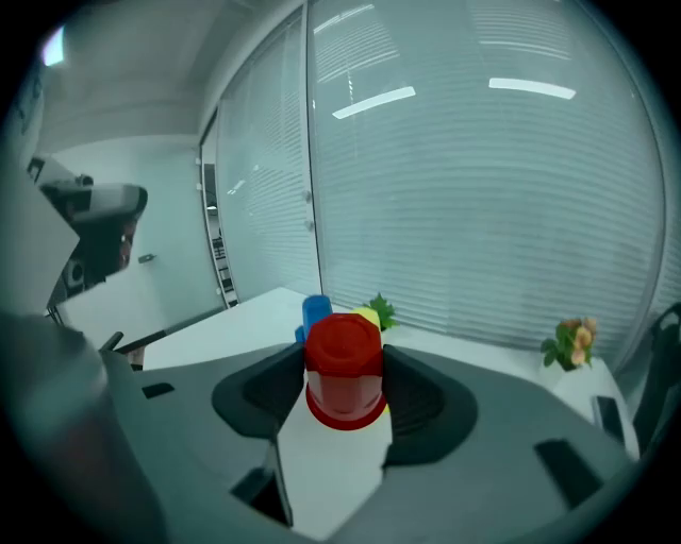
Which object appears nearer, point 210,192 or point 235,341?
point 235,341

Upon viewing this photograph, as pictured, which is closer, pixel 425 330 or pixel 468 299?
pixel 468 299

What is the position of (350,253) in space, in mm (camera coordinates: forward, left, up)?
(495, -29, 51)

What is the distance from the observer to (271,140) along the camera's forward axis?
563 mm

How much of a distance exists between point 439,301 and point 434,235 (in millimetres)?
165

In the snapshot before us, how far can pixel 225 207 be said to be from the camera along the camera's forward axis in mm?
1045

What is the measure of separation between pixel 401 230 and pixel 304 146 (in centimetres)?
44.0

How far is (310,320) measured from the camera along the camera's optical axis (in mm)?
254

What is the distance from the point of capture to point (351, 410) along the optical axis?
86mm

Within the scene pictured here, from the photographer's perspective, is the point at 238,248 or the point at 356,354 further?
the point at 238,248

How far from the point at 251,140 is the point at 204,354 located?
98.0 cm

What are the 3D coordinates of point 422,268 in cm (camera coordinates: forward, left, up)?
(37.6, -20.4, 0.4)

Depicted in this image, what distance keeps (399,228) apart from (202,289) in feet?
8.29

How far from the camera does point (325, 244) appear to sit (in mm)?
543

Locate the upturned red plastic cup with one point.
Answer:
(344, 377)

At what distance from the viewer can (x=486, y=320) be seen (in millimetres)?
304

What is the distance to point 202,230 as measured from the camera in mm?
1737

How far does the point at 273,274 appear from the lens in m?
0.79
